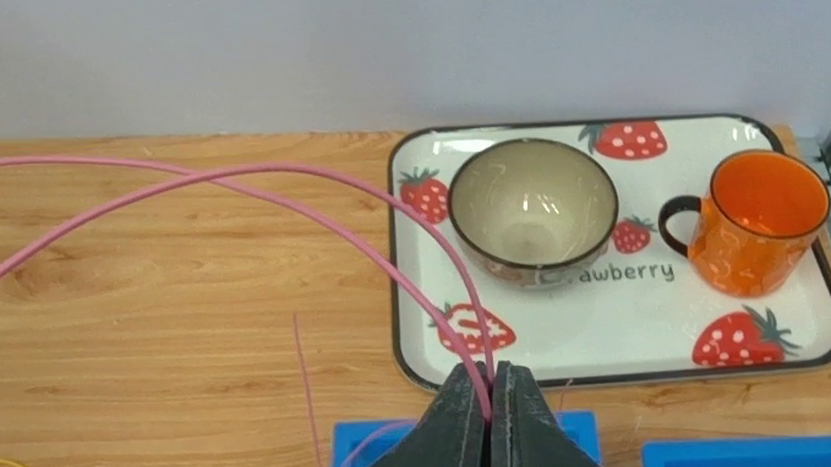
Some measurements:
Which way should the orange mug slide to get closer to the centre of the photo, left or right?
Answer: Left
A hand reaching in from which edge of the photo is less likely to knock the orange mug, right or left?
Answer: Left
